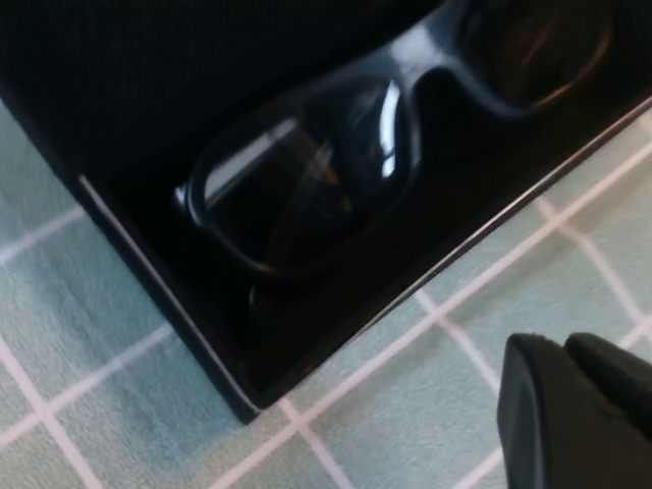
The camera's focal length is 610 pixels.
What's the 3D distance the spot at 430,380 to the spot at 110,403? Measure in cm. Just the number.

8.0

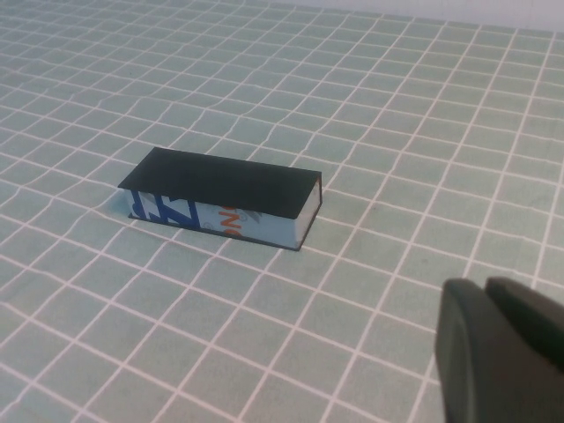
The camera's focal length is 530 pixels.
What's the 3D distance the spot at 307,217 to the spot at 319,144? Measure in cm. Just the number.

15.2

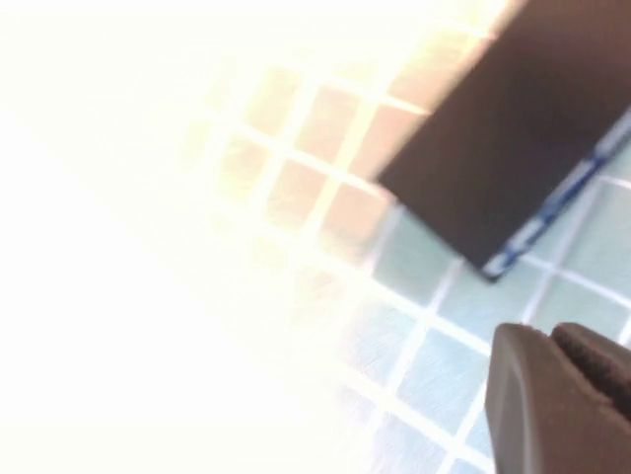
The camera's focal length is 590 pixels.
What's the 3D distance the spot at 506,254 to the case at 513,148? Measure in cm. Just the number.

4.4

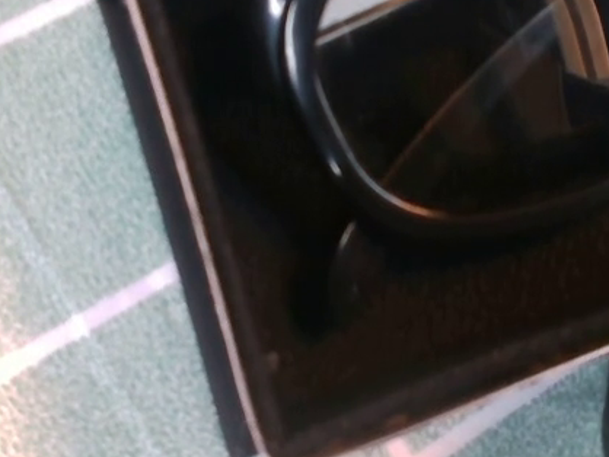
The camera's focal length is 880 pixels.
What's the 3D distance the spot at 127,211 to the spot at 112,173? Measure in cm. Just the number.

0.6

